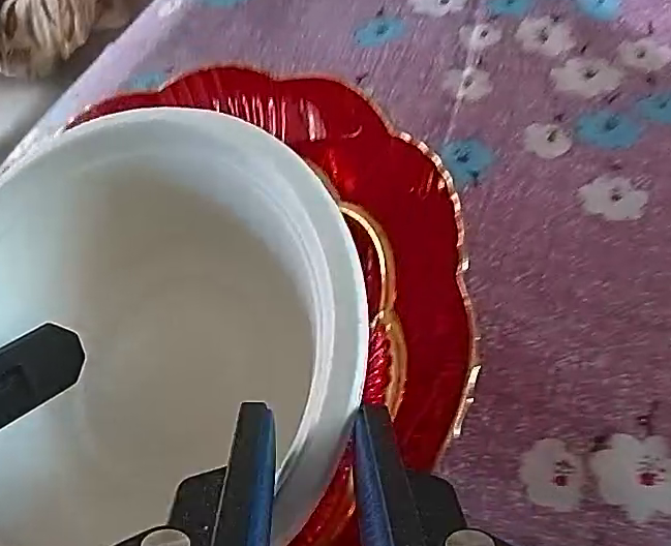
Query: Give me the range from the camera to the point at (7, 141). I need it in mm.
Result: about 1865 mm
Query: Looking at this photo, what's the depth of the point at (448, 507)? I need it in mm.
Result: about 93 mm
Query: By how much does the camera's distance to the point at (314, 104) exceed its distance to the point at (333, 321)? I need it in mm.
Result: about 60 mm
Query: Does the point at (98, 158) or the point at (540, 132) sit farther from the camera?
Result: the point at (540, 132)
